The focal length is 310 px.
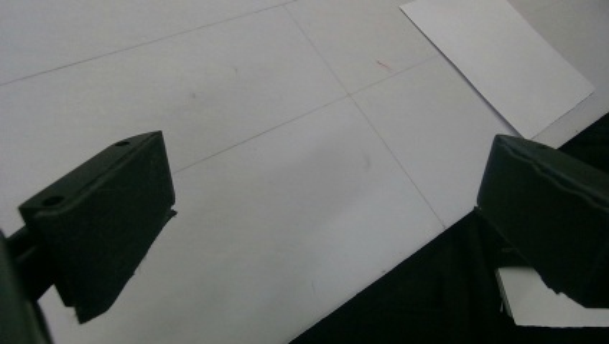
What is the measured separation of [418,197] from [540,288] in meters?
0.11

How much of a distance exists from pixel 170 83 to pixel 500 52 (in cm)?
26.0

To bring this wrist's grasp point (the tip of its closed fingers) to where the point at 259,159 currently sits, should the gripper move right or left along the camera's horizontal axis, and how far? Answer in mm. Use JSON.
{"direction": "left", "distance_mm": 32}

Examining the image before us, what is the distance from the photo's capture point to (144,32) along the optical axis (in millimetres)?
205

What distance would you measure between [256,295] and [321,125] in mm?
109

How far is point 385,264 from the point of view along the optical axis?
17.5 centimetres

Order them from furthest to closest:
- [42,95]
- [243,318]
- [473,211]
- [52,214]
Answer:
[473,211] → [42,95] → [243,318] → [52,214]

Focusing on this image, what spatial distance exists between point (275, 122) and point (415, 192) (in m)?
0.10

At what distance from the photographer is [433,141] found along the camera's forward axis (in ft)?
0.70

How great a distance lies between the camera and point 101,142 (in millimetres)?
172

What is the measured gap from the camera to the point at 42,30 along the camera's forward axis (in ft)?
0.63

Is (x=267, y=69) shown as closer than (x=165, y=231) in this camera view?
No

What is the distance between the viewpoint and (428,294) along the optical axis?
0.22 m

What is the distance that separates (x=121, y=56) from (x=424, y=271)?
248 millimetres

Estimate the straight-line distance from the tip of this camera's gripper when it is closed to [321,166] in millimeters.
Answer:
83

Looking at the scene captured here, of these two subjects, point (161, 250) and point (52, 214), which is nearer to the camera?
point (52, 214)

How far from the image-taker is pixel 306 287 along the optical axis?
16.3cm

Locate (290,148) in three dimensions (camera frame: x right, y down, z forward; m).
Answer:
(-0.009, -0.015, 0.192)

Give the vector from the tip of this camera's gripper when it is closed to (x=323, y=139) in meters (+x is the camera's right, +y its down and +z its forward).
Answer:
(0.007, -0.016, 0.091)

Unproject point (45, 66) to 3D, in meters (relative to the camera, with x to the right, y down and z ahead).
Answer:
(-0.154, -0.063, 0.183)

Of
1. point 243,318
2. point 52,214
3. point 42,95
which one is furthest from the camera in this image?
point 42,95

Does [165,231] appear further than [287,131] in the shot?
No

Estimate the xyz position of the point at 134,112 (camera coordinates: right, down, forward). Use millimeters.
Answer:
(-100, -35, 183)

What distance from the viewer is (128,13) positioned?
20.9 cm

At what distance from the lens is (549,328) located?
0.20 m

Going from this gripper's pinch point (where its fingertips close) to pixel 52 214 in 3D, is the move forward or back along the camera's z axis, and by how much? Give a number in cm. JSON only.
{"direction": "back", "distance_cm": 5.7}

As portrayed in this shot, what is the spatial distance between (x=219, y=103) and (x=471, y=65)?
199 mm
